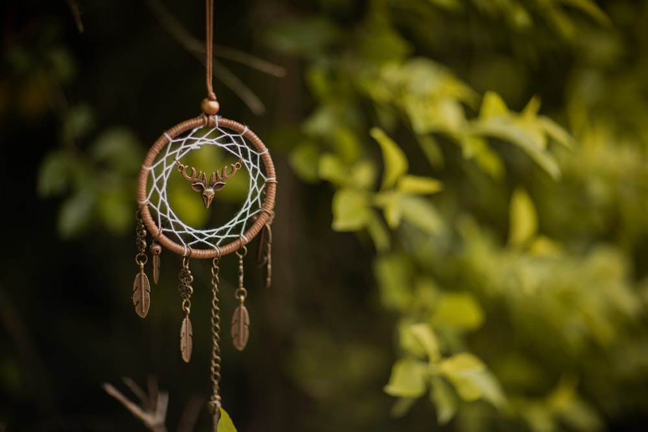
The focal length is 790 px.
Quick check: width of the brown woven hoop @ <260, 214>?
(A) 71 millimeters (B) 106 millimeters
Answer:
A
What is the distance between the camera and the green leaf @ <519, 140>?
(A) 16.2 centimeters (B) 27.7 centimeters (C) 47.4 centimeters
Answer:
C
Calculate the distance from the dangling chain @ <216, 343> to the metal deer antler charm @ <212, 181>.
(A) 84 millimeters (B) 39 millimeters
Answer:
A
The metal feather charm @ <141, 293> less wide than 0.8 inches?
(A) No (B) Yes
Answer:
B
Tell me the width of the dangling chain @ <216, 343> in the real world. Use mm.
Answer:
4 millimeters
